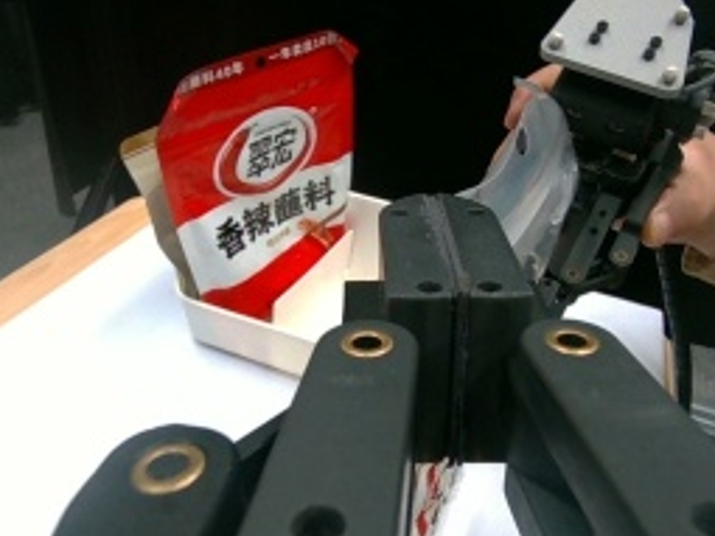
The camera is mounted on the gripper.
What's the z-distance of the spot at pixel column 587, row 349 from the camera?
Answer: 7.6 cm, roughly.
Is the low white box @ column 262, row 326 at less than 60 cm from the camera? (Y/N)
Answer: Y.
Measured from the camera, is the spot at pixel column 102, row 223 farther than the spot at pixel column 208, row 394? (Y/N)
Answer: Y.
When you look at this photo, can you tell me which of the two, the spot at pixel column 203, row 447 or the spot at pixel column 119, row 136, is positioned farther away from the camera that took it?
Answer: the spot at pixel column 119, row 136
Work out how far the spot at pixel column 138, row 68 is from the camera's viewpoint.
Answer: Estimated at 133.9 cm.
